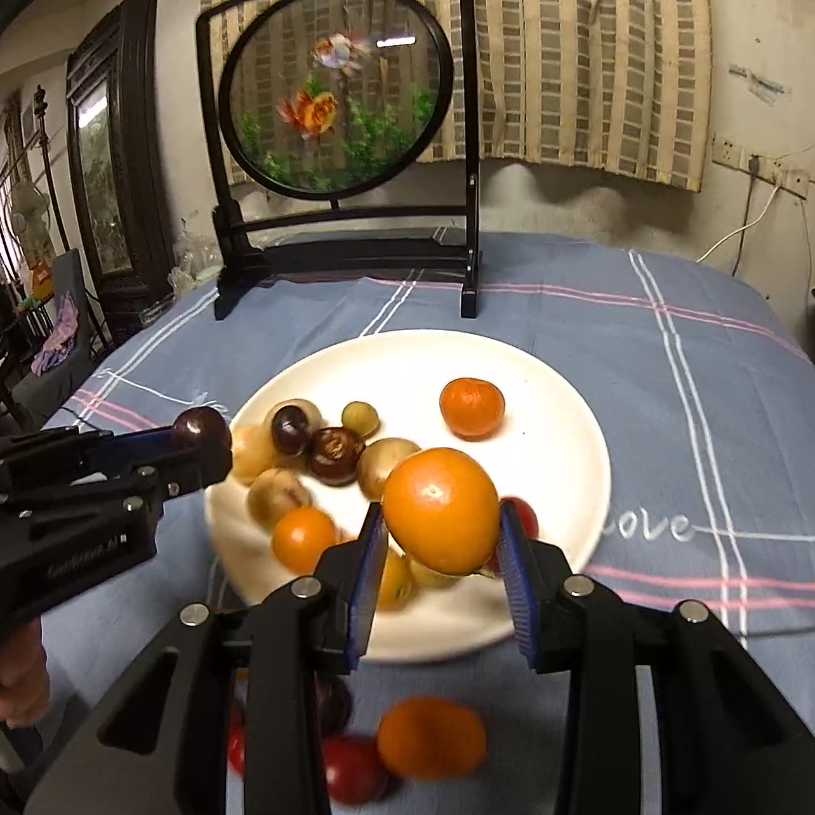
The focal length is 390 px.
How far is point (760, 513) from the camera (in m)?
0.200
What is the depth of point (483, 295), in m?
0.441
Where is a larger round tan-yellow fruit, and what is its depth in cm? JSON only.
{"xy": [440, 499], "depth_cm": 10.0}
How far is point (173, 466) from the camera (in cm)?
12.6
